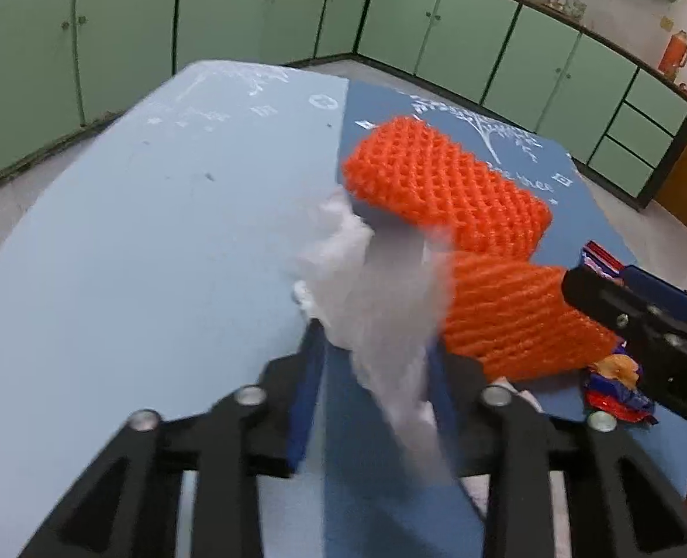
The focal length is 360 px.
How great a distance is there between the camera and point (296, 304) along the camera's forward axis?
19.0 centimetres

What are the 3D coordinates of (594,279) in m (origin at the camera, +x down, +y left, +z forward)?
(0.003, -0.103, 0.123)

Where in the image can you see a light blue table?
[109, 269]

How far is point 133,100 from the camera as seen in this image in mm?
1131

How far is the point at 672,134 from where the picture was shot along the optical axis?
3.927 feet

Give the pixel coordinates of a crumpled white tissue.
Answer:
[377, 304]

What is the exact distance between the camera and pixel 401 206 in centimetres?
18.6

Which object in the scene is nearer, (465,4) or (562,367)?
(562,367)

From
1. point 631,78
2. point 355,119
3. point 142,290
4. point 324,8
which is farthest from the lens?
point 324,8

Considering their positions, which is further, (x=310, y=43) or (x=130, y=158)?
(x=310, y=43)

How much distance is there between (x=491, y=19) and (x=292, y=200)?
2.030 meters

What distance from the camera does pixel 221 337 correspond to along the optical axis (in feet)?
0.551

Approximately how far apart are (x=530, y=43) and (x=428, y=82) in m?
0.706

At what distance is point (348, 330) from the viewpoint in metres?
0.152

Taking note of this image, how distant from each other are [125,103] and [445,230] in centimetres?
146.7

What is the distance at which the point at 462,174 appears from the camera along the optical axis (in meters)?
0.192

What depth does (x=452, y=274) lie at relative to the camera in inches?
5.67

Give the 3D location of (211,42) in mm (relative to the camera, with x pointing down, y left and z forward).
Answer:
(-996, 599, 1235)

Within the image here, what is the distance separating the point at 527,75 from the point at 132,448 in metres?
2.172
